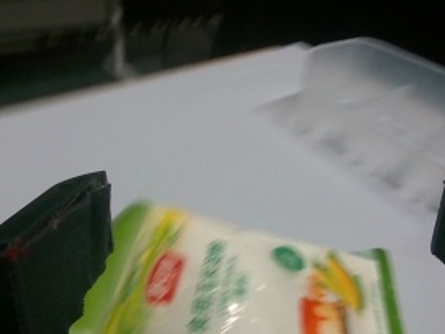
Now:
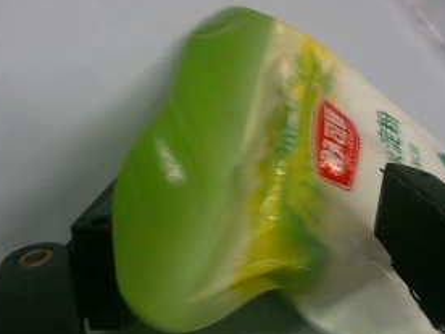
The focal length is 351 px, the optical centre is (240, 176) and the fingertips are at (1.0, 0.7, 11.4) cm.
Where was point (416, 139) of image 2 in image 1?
[241, 247]
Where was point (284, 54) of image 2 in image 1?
[148, 229]
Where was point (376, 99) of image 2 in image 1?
[213, 233]
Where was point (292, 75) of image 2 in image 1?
[146, 244]
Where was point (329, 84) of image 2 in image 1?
[174, 239]
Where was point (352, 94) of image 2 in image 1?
[191, 239]
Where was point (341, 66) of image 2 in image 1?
[190, 220]
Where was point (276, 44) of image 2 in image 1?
[146, 224]
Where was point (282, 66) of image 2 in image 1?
[144, 240]
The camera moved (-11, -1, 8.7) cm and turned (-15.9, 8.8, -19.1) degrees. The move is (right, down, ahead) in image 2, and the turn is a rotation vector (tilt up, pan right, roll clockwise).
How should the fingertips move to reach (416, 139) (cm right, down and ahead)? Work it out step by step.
Same point in image 1: (241, 247)
Lens distortion: small
Without the rotation = (241, 247) rotated by (15.9, -8.8, 19.1) degrees = (181, 138)
Shift in x = 181 - 416 = -235 px
Pixels from centre = 181 - 240 = -59 px
Depth = (focal length × move right - pixels from centre × move ahead) / shift = (351 × (-11) - (-59) × 8.7) / (-235) = (-3861 - (-513.3)) / (-235) = -3347.7 / (-235) = 14.2 cm
Right of the camera = (x - centre x) × depth / focal length = (416 - 240) × 14.2 / 351 = 7.1 cm
Down from the camera = (y - centre y) × depth / focal length = (139 - 176) × 14.2 / 351 = -1.5 cm
From the fingertips = (right, down, depth) - fingertips = (7.1, -1.5, 14.2) - (1.0, 0.7, 11.4) = (6.1, -2.2, 2.8) cm
Between the fingers? no
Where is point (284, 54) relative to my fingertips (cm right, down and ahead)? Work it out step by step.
Same point in image 1: (148, 229)
Lens distortion: small
Without the rotation = (148, 229) rotated by (15.9, -8.8, 19.1) degrees = (90, 88)
Shift in x = 90 - 284 = -194 px
Pixels from centre = 90 - 240 = -150 px
Depth = (focal length × move right - pixels from centre × move ahead) / shift = (351 × (-11) - (-150) × 8.7) / (-194) = (-3861 - (-1305)) / (-194) = -2556 / (-194) = 13.2 cm
Right of the camera = (x - centre x) × depth / focal length = (284 - 240) × 13.2 / 351 = 1.7 cm
Down from the camera = (y - centre y) × depth / focal length = (54 - 176) × 13.2 / 351 = -4.6 cm
From the fingertips = (right, down, depth) - fingertips = (1.7, -4.6, 13.2) - (1.0, 0.7, 11.4) = (0.7, -5.3, 1.8) cm
Between the fingers? no
